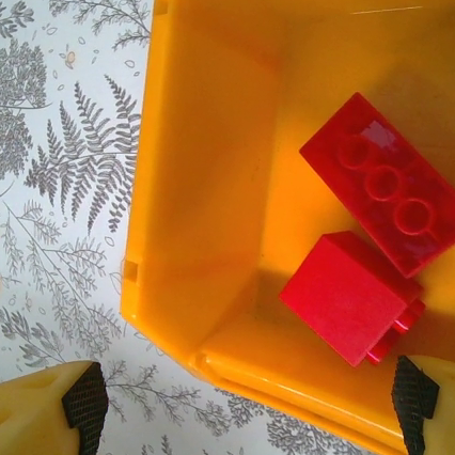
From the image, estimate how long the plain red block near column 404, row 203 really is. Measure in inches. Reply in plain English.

Physically, the plain red block near column 404, row 203 is about 2.5 inches in length.

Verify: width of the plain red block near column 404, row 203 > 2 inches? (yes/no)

No.

